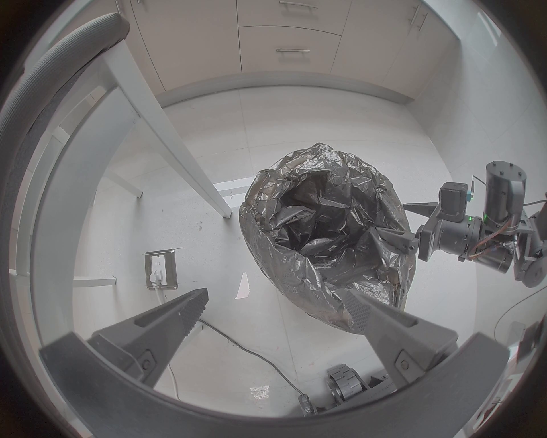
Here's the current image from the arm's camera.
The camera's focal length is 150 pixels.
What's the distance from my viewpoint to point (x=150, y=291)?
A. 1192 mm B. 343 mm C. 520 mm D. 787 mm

B

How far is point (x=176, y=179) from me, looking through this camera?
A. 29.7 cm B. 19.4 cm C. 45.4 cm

C

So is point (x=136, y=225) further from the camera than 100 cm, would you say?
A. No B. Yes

A

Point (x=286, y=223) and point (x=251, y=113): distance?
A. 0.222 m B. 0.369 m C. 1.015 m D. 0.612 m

D

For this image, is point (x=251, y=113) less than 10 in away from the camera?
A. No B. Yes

A

